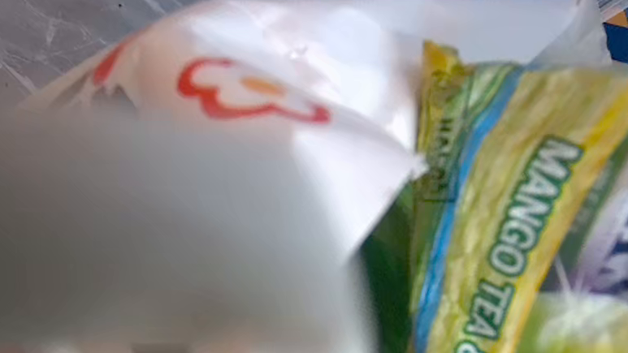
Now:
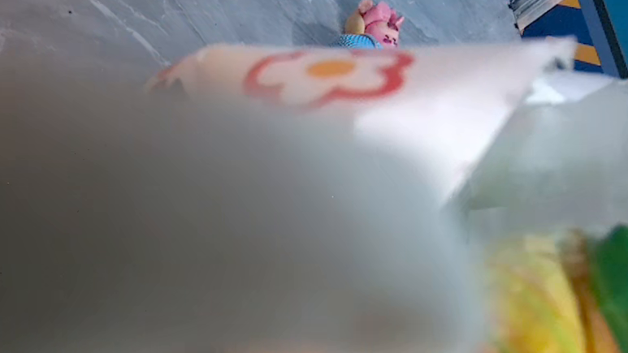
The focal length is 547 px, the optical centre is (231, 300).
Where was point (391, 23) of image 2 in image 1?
hidden
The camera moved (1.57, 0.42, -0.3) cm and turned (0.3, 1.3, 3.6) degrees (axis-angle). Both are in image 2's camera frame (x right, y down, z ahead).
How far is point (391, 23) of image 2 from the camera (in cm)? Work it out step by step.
Match in image 1: hidden, so can't triangulate
Depth by eye: about 53.2 cm
